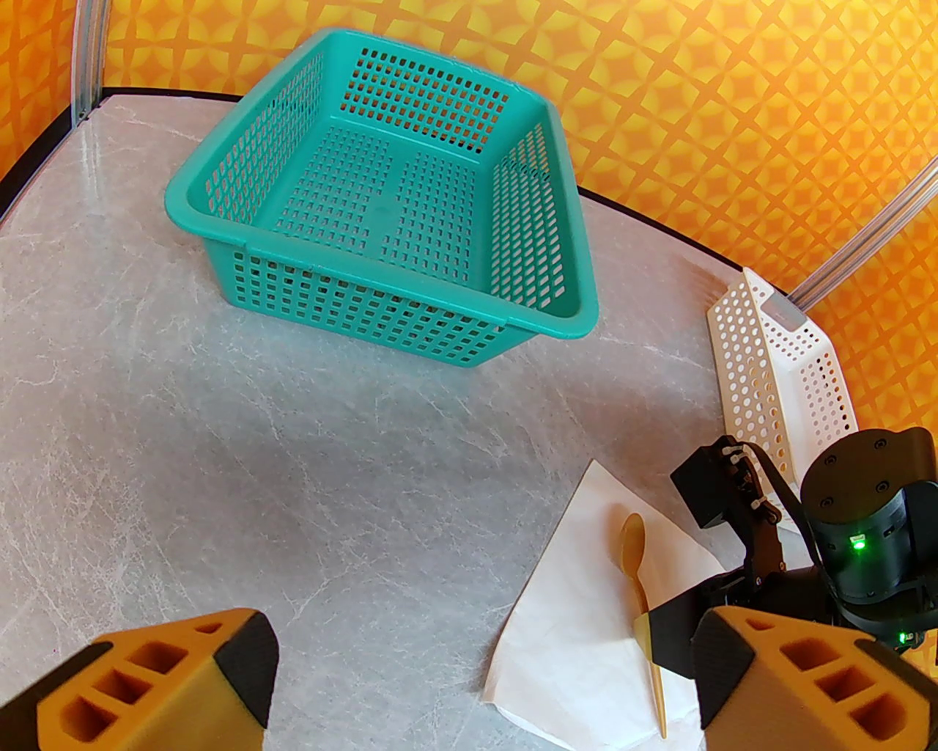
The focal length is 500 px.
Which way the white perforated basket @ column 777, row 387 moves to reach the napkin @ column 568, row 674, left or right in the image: left.
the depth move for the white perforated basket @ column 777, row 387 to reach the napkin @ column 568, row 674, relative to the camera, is closer
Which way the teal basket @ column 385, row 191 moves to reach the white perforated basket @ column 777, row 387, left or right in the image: right.
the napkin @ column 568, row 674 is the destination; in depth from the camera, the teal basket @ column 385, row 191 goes closer
